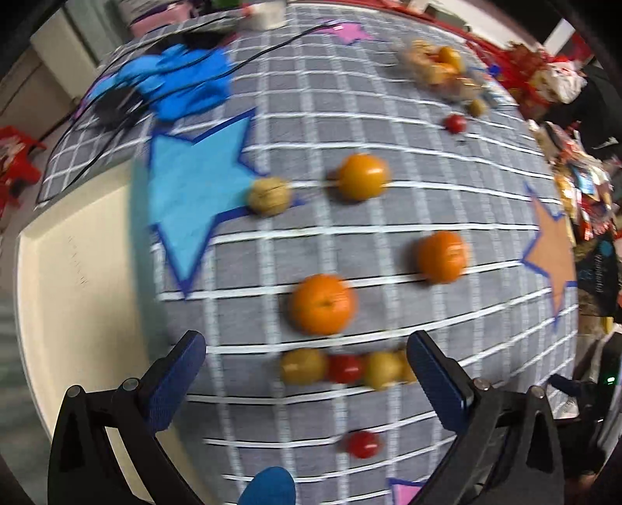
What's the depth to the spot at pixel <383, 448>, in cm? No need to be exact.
Somewhere near 14 cm.

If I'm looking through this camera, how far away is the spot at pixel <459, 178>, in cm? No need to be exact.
Around 19 cm.

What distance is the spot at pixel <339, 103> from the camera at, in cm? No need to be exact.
19 cm, roughly.

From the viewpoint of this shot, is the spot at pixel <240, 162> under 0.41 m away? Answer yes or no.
Yes

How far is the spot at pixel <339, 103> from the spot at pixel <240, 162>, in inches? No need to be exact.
4 in or so.

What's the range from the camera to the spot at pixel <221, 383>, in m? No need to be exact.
It's 0.14 m away.

